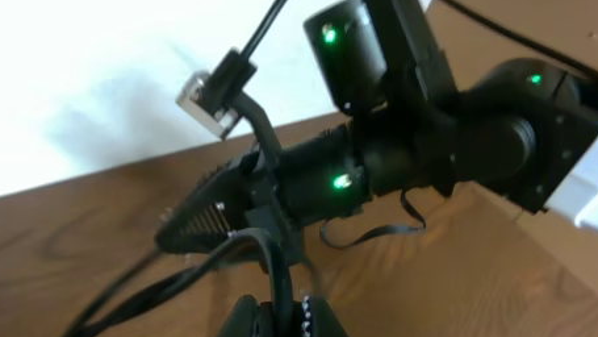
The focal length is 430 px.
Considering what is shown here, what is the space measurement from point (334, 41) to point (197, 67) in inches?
16.06

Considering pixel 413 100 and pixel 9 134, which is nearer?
pixel 413 100

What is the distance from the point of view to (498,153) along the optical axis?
0.211 metres

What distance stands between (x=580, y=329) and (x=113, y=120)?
0.827m

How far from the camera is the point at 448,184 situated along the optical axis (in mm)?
236

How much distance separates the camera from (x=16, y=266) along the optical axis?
0.478m

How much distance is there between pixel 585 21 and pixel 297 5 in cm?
49.6

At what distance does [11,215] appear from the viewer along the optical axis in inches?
20.44

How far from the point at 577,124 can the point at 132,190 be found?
1.844 ft

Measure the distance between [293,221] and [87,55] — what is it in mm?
361

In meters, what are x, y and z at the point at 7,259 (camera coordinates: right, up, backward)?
(-0.340, -0.106, -0.480)

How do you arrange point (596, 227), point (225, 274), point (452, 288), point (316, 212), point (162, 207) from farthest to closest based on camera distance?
1. point (452, 288)
2. point (162, 207)
3. point (225, 274)
4. point (316, 212)
5. point (596, 227)

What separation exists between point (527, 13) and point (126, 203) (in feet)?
2.536

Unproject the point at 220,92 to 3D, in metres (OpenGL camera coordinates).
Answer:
(-0.049, 0.046, -0.261)

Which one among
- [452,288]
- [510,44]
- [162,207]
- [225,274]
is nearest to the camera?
[225,274]

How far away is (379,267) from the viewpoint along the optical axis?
680 millimetres

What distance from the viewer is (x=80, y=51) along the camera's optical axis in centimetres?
47.7

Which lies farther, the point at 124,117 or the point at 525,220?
the point at 525,220

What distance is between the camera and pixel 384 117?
0.862ft

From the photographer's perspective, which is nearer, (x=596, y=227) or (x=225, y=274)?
(x=596, y=227)

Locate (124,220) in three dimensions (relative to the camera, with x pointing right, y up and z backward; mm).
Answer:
(-240, -71, -574)

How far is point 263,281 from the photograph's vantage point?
1.917ft

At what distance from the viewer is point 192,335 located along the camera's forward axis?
49.7 centimetres
